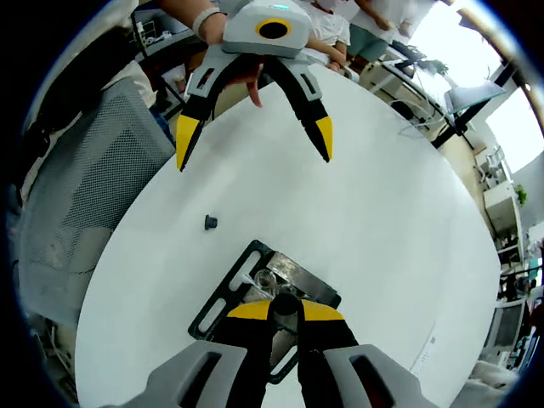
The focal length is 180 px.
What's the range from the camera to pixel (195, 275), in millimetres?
191
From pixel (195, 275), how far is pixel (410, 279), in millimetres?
325
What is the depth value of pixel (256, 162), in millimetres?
249
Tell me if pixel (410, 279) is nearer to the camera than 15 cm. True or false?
false
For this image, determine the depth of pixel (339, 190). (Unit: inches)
10.1
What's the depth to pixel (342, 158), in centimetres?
27.7
